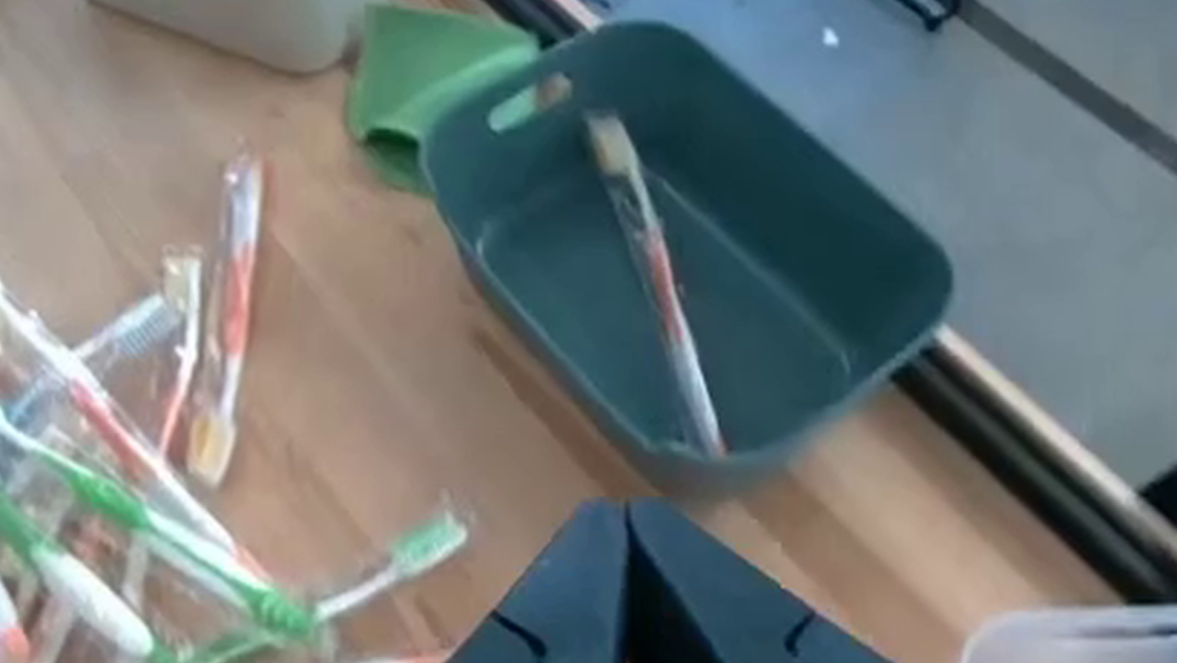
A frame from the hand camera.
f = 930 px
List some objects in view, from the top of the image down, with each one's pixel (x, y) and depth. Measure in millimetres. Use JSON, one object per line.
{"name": "green cloth", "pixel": [414, 64], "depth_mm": 499}
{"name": "wrapped toothbrush", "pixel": [612, 147], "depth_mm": 445}
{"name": "wrapped toothbrush", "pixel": [182, 274], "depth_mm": 432}
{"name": "dark green plastic bin", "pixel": [805, 285], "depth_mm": 429}
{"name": "wrapped toothbrush", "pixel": [210, 449], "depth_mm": 386}

